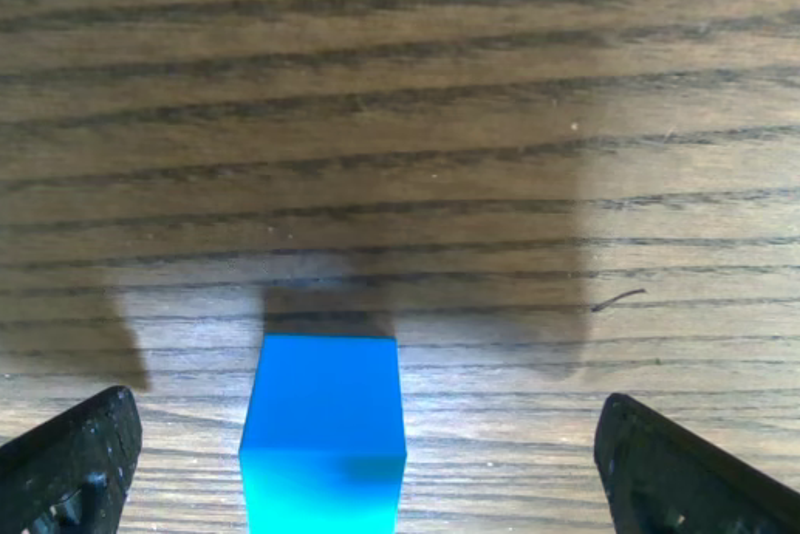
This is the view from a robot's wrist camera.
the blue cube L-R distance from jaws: left 6mm
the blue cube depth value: 76mm
